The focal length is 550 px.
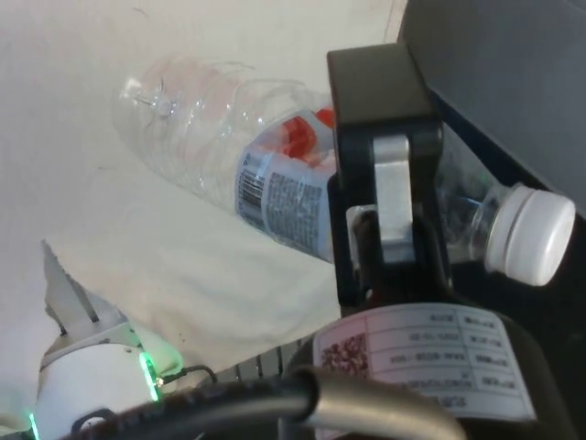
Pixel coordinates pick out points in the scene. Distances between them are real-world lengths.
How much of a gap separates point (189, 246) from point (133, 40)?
277mm

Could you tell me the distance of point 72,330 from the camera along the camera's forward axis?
2.295ft

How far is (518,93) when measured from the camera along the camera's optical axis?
1.131 m

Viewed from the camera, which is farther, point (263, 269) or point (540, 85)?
point (540, 85)

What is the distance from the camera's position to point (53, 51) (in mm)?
467

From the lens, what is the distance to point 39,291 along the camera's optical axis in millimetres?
631

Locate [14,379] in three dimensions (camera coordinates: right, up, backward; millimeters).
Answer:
(-338, -181, -677)

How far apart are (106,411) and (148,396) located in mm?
71

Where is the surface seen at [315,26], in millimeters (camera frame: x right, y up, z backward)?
(21, 208, -572)

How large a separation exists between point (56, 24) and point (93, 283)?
0.307 metres

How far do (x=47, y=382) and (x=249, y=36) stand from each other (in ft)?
1.556

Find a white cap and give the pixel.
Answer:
[532, 232]

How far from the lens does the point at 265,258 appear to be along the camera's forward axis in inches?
30.91

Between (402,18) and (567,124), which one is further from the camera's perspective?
(567,124)

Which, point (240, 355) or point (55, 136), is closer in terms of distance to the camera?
point (55, 136)

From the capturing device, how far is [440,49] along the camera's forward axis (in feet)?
4.197

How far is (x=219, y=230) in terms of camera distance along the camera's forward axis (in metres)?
0.704

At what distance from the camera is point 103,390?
674 millimetres
